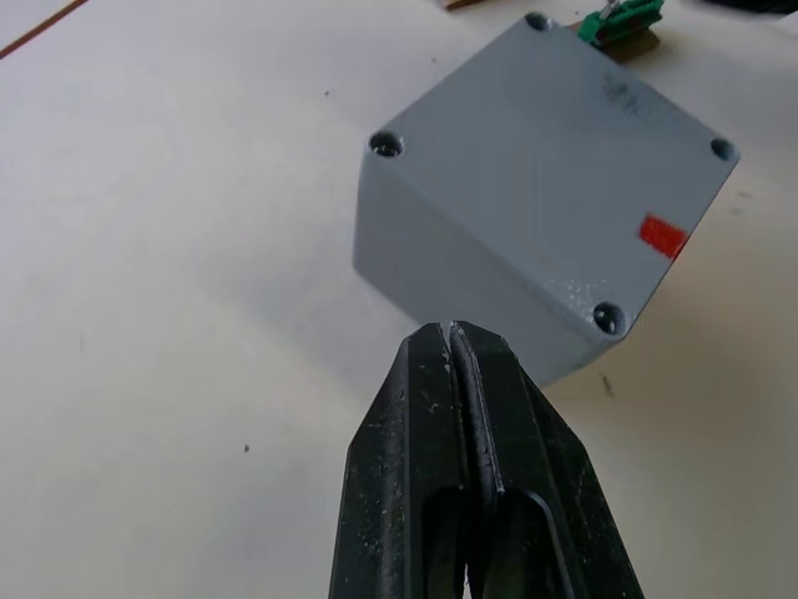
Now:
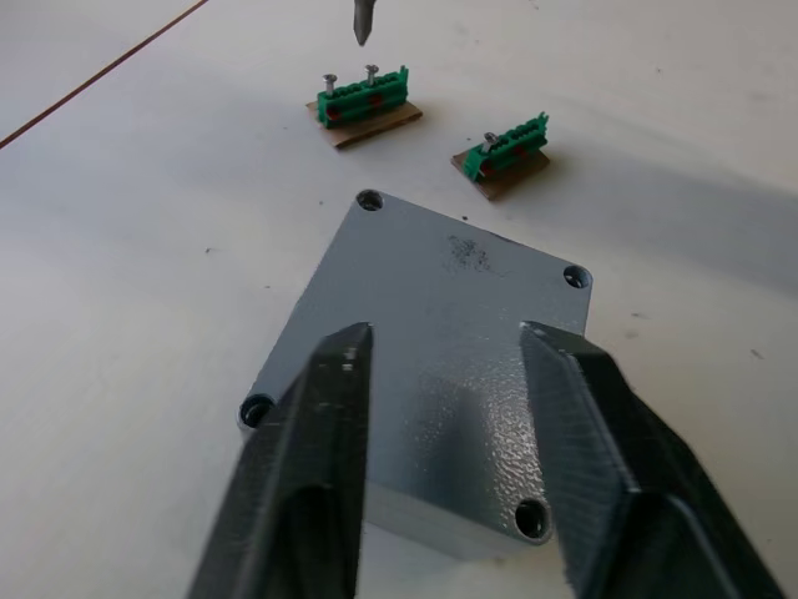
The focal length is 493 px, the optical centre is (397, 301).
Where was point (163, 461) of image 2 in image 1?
[297, 281]
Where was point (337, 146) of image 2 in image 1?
[447, 7]
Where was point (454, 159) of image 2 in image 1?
[566, 28]
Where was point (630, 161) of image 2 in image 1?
[741, 48]
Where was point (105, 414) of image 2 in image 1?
[238, 235]
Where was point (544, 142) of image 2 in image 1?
[658, 18]
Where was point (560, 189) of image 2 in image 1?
[670, 69]
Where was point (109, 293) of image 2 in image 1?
[232, 125]
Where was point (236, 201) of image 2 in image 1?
[350, 50]
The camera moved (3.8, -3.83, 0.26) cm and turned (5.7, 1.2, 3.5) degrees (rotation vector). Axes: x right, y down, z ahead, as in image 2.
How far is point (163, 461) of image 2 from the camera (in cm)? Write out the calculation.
Match in image 1: (297, 281)
Lens distortion: small
With the camera's turn undone = (297, 281) rotated by (-5.7, -1.2, -3.5) degrees = (286, 337)
Shift in y = 337 - 461 = -124 px
Pixels from centre = 337 - 301 = 36 px
Depth = (focal length * move down - pixels from centre * move ahead) / shift = (493 * (-3.83) - 36 * 0.26) / (-124) = (-1888.19 - 9.36) / (-124) = -1897.55 / (-124) = 15.3 cm
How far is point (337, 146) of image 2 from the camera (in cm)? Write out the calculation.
Match in image 1: (447, 7)
Lens distortion: small
With the camera's turn undone = (447, 7) rotated by (-5.7, -1.2, -3.5) degrees = (419, 68)
Shift in x = 419 - 337 = 82 px
Pixels from centre = 419 - 397 = 22 px
Depth = (focal length * move right - pixels from centre * move ahead) / shift = (493 * 3.8 - 22 * 0.26) / 82 = (1873.4 - 5.72) / 82 = 1867.68 / 82 = 22.8 cm
